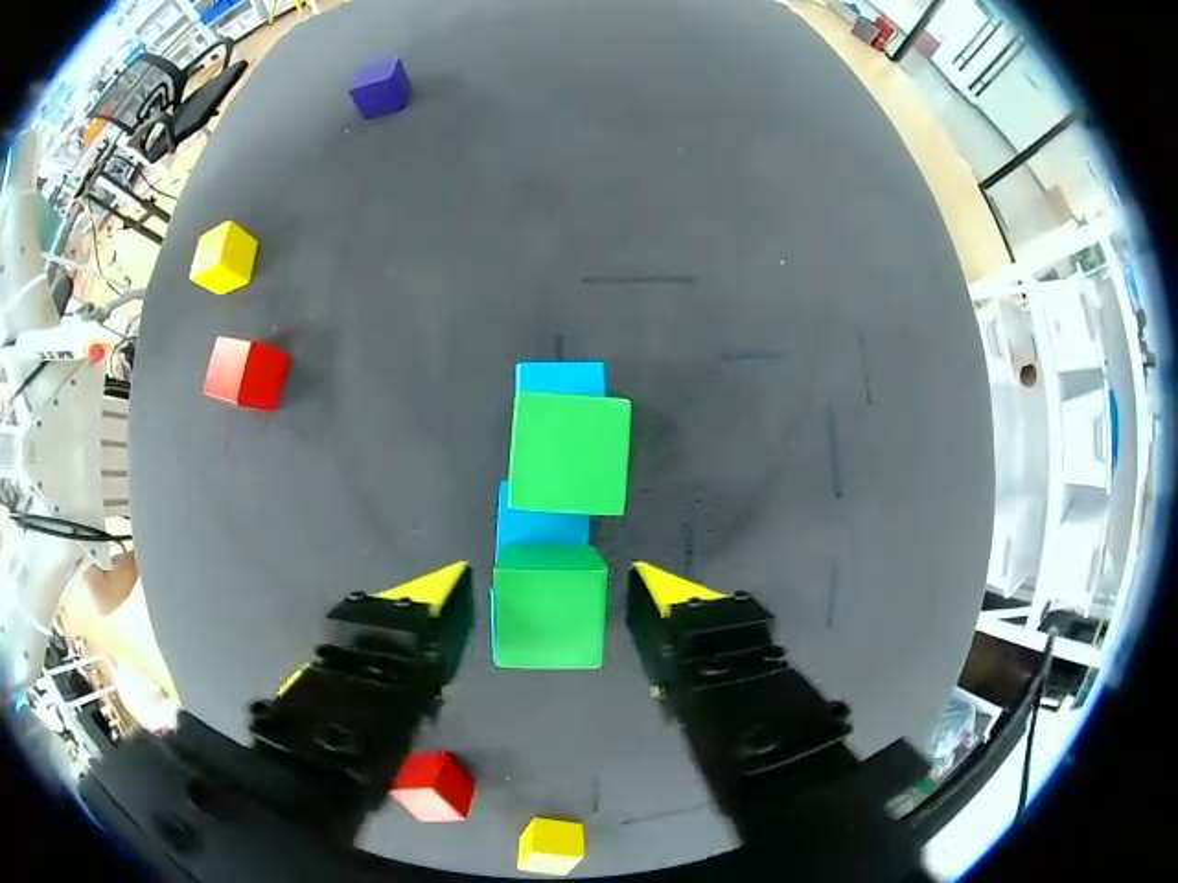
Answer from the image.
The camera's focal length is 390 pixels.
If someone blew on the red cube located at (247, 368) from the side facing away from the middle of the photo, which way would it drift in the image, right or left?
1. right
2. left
1.
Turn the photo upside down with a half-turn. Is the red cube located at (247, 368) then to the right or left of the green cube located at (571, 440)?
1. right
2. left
1.
